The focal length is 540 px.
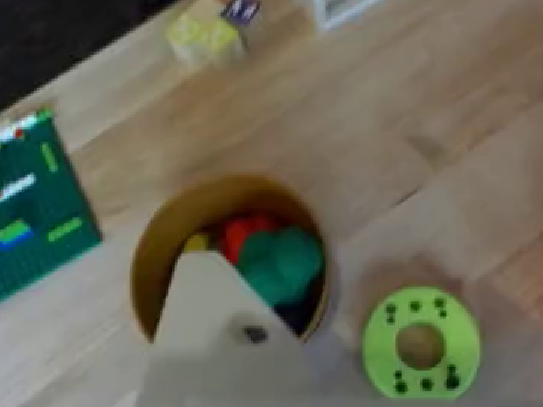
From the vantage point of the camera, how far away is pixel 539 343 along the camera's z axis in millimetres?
409

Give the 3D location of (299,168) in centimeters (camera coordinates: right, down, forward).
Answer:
(2.7, -3.3, 51.2)

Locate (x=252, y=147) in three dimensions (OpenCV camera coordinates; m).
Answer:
(-0.018, -0.054, 0.532)

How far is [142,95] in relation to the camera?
583mm

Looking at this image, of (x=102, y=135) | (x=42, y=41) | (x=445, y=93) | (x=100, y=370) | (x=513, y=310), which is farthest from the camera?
(x=42, y=41)

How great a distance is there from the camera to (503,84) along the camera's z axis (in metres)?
0.509

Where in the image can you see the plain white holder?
[235, 340]

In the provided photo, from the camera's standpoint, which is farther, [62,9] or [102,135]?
[62,9]

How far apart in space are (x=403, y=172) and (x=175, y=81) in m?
0.258

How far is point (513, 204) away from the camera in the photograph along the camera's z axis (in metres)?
0.459

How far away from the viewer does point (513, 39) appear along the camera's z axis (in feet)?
1.731

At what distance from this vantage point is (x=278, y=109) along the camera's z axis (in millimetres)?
544

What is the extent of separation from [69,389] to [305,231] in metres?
0.242

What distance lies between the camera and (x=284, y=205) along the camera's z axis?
0.412m

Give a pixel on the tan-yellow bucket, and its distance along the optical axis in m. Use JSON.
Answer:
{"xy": [165, 256], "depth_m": 0.422}

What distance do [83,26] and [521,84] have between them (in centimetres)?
160.7

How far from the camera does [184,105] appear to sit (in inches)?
22.33

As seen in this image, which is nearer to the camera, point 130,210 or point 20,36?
point 130,210

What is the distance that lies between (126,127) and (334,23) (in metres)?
0.235
